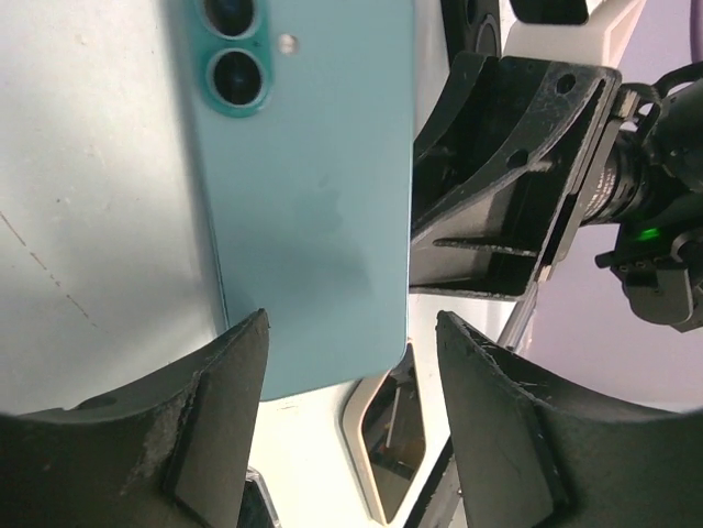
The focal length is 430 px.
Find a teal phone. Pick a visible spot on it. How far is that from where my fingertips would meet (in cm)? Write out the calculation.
Where the fingertips would meet: pixel (349, 318), depth ≈ 14.9 cm
Teal phone: pixel (299, 87), depth ≈ 13.2 cm
Forward = object depth - fingertip depth = 13.2 - 14.9 = -1.7 cm
Right of the fingertips ≈ -1.5 cm
Down from the fingertips ≈ -7.3 cm
Total distance = sqrt(forward^2 + right^2 + down^2) = sqrt((-1.7)^2 + (-1.5)^2 + (-7.3)^2) = 7.6 cm
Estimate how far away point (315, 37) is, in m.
0.13
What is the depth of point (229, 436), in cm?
10.3
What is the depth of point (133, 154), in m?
0.12
